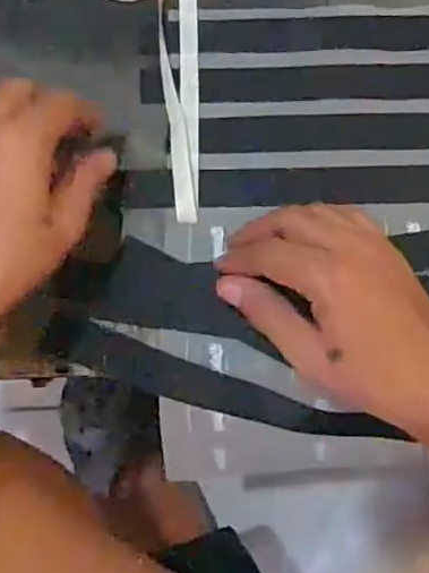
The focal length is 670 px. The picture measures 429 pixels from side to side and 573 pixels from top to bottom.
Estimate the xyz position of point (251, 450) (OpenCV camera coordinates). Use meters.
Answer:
(0.046, 0.178, 0.794)

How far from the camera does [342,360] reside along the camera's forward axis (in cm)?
34.0

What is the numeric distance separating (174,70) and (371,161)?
151 millimetres

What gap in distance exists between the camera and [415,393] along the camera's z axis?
0.335m

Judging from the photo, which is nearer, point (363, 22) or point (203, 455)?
point (363, 22)

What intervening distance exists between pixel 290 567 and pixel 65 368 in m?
0.463

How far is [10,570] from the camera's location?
0.422 meters

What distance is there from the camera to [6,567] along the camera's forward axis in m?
0.420

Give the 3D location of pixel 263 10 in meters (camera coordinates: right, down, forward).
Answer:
(0.034, -0.194, 0.443)

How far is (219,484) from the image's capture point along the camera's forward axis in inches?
31.17

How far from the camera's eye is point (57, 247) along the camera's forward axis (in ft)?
1.143

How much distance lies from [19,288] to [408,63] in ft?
0.967

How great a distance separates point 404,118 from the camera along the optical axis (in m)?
0.444

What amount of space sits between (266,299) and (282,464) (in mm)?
471

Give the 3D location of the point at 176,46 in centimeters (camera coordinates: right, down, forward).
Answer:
(-2.6, -16.4, 44.0)

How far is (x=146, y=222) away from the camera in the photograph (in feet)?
1.404

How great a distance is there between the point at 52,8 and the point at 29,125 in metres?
0.149

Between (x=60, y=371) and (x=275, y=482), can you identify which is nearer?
(x=60, y=371)

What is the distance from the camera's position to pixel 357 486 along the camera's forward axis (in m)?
0.770

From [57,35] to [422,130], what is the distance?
0.261m
